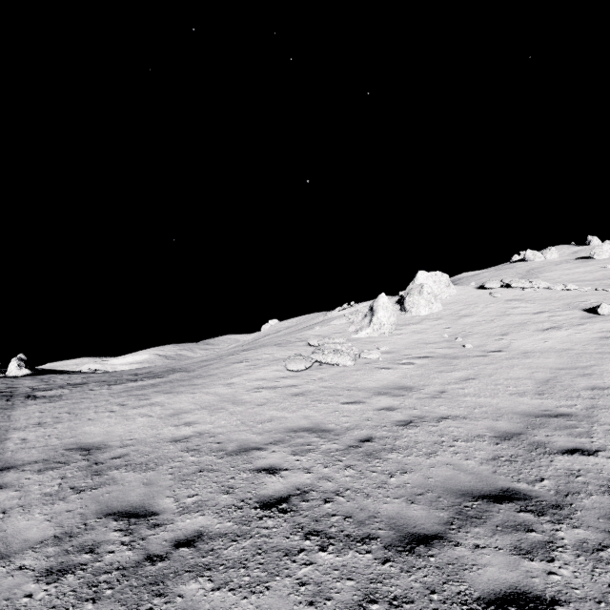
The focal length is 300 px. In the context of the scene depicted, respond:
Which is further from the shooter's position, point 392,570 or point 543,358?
point 543,358

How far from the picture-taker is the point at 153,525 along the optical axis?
15.2 feet

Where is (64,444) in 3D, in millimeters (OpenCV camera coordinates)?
(-6719, 3899, 8516)

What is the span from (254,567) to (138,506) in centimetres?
265

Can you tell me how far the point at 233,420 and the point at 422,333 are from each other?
12.5 m

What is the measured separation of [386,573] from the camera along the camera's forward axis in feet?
11.3

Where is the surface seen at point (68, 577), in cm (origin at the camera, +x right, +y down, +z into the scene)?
(-294, 338, 379)

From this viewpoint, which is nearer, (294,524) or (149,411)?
(294,524)

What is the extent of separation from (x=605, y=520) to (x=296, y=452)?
16.1 feet

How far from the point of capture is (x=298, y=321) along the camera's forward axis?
7525cm

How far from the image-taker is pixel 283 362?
14016 millimetres

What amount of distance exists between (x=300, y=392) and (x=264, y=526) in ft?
21.7

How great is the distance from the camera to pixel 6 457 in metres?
8.02

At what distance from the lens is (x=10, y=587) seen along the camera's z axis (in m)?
3.69

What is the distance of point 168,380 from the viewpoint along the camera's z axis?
52.4 ft

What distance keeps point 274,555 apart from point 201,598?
922 millimetres

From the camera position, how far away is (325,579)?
3434 mm

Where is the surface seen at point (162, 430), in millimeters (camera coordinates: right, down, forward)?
(-4117, 3621, 8812)

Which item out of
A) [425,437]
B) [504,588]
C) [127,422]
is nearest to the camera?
[504,588]

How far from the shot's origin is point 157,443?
791 cm

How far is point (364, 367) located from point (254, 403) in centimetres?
518

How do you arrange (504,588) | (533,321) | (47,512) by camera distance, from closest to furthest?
(504,588), (47,512), (533,321)

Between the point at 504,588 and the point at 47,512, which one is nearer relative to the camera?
the point at 504,588
